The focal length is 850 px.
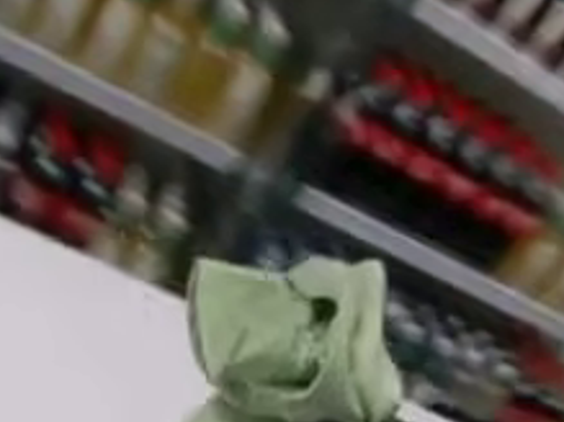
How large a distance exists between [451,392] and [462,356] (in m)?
0.071

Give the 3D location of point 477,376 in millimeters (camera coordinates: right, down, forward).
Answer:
(368, 311, 1574)

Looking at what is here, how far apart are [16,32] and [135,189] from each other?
0.312m

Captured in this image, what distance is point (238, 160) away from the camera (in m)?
1.338

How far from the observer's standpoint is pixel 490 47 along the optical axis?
136.9 cm

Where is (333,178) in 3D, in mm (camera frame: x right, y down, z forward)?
(87, -53, 1423)

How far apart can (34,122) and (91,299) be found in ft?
2.929

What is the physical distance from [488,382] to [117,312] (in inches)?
45.29

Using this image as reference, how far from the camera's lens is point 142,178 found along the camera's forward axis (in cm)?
147.0

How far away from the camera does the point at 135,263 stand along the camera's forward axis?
1402mm

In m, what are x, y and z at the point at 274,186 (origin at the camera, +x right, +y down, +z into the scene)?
(-0.010, -0.036, 1.284)

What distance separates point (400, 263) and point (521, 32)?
0.535m

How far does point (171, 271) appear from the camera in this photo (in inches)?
55.65

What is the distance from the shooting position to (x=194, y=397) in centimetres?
54.1

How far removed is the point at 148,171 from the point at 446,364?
64.6 centimetres

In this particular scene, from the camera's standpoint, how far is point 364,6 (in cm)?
121.2

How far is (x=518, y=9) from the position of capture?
4.553 feet

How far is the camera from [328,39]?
1.246 m
